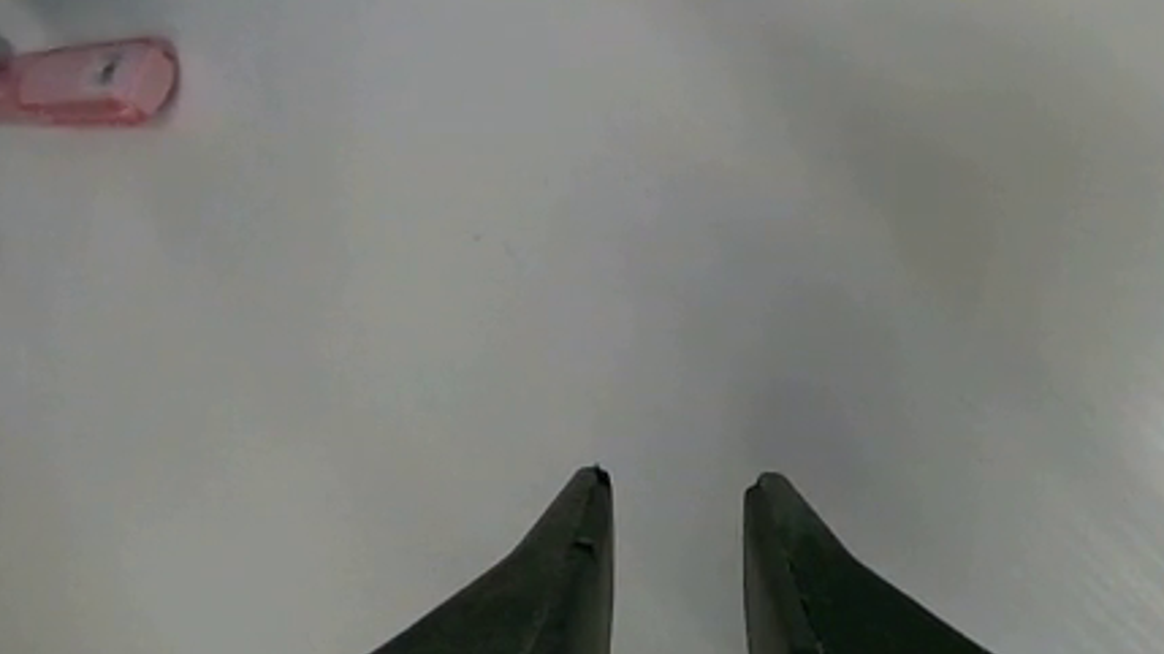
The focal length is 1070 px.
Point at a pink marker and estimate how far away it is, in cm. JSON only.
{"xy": [120, 82], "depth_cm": 30.5}
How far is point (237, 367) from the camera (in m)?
0.307
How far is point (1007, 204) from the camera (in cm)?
22.5
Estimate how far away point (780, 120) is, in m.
0.243
